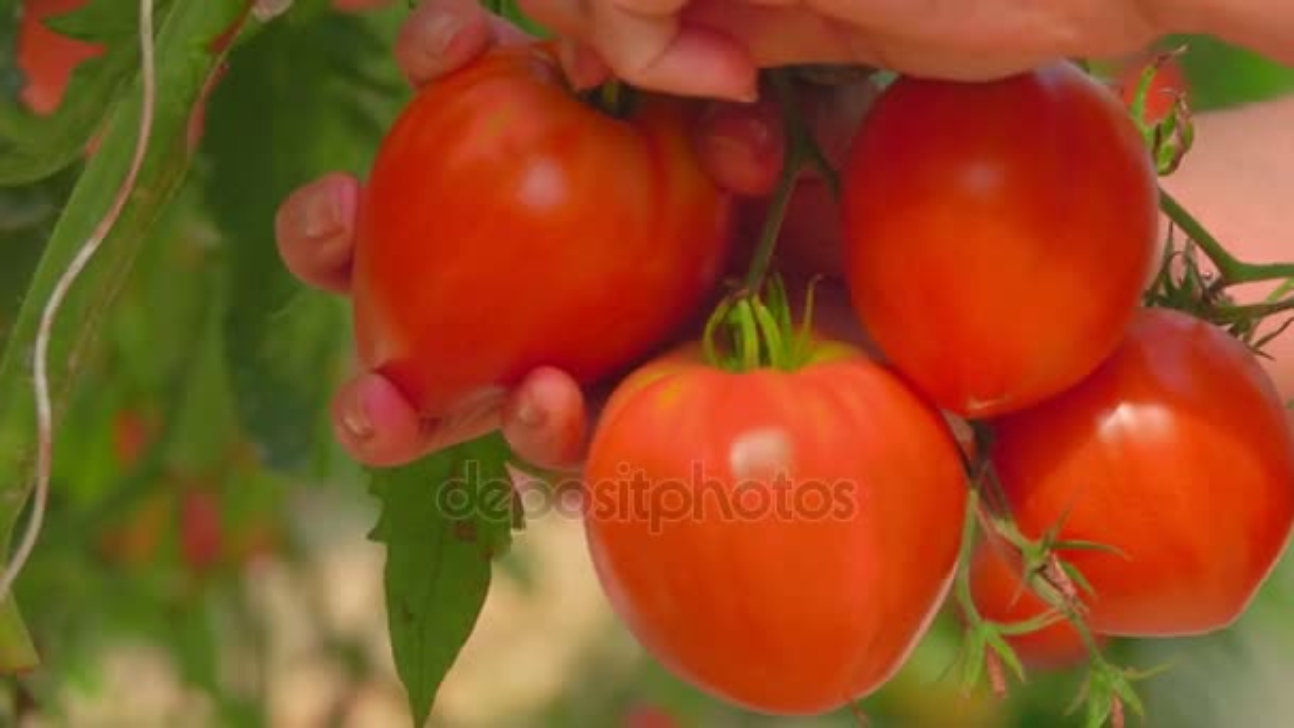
(1) Camera-to-large ripe tomato at [773, 524] range, in mm? Roughly is fine.
Solution: 480 mm
(2) Need depth of the red tomato at [528, 235] from the camera. (Unit: mm) Roughly is fine.
Solution: 512 mm
(3) Looking at the picture, what's the actual width of the large ripe tomato at [773, 524], in mm? Roughly is fine.
Solution: 72 mm
(4) Determine the physical width of the red tomato at [528, 235]. (Unit: mm) Roughly is fine.
Solution: 76 mm
